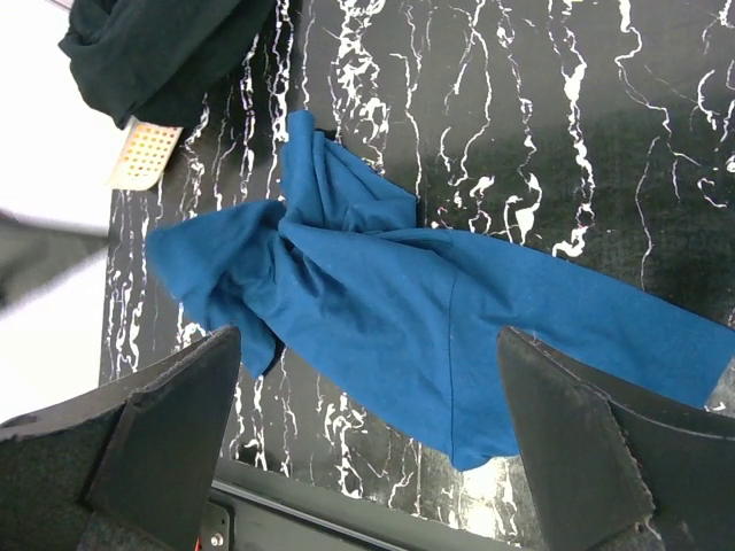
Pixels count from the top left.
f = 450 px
Estimate the extra distance from the camera to pixel column 87, row 20 compared with pixel column 500, row 414. (Unit: mm) No need to be exact. Just the number.

247

Estimate the extra distance from the camera to pixel column 318, row 328 compared with pixel column 701, row 295. (Unit: mm) No need to be exact. Just the number.

126

depth from camera for pixel column 617, row 161
(Unit: mm) No need to be exact. Just the number.

323

What's the 3D distance pixel column 500, row 414 to pixel column 674, row 61, in mm? No need to be exact. Just the number.

280

Measure how far pixel column 617, row 161 and pixel column 87, row 20 are from each other. (Unit: mm) No need to be exact. Just the number.

668

does the camera sit more than 100 millimeters from pixel column 674, row 61

yes

Does pixel column 586, row 245 fall at a range of less than 250 millimeters from the camera?

no

